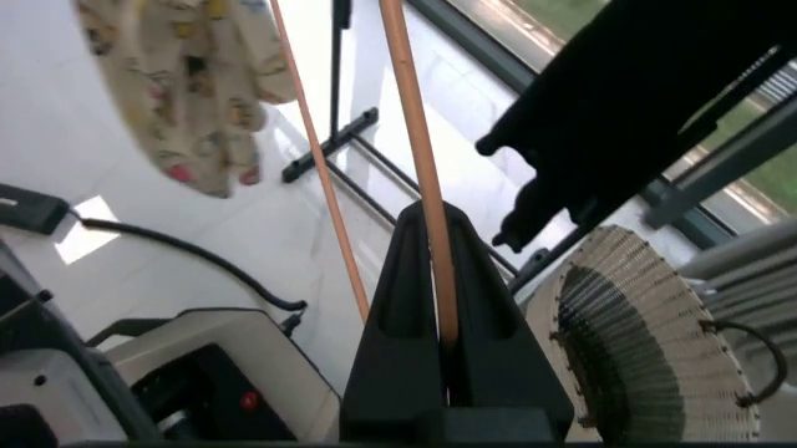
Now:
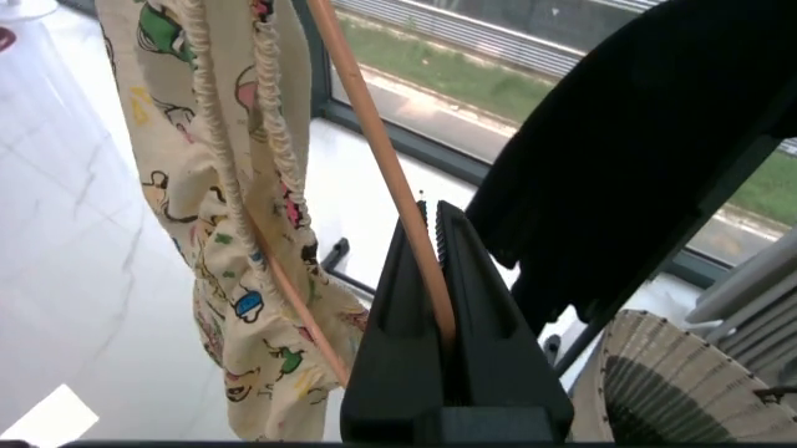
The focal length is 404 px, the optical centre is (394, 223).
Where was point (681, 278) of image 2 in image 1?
[685, 234]
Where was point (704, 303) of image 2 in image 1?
[696, 260]
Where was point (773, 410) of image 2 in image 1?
[709, 339]
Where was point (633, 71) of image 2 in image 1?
out of view
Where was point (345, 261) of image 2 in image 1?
[372, 131]
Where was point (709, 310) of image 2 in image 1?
[697, 267]
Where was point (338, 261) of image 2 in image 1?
[364, 128]
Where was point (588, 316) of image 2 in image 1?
[580, 220]
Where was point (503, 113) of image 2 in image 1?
[569, 22]
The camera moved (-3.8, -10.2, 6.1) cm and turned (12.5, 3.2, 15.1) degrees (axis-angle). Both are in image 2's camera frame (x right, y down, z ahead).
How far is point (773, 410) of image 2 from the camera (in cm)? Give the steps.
Same point in image 1: (709, 339)
Lens distortion: too large to triangulate
Estimated depth ≈ 69.9 cm
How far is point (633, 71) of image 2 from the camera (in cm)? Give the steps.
Same point in image 1: out of view, so can't triangulate
Estimated depth ≈ 43.8 cm
